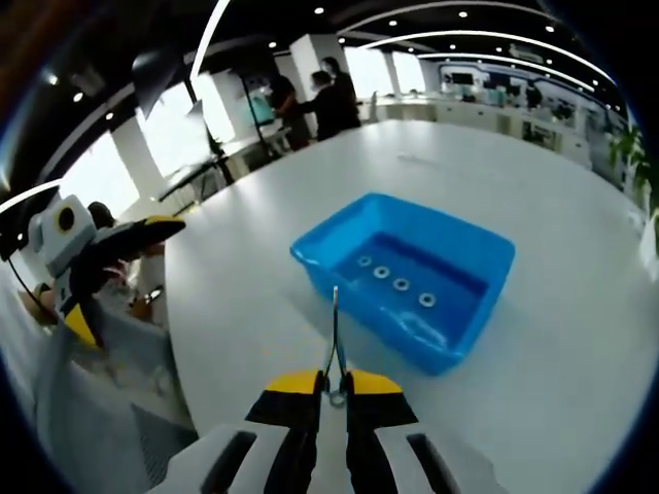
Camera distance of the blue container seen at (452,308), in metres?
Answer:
0.169 metres.
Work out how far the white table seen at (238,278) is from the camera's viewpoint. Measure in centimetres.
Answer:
Depth: 27.7 centimetres.
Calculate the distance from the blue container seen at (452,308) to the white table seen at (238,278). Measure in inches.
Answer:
I get 10.2 inches.
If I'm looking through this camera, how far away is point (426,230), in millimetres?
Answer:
I'd estimate 205 millimetres.
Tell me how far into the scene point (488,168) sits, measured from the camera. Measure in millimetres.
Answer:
It's about 353 millimetres away.
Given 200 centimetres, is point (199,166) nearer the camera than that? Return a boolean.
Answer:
True
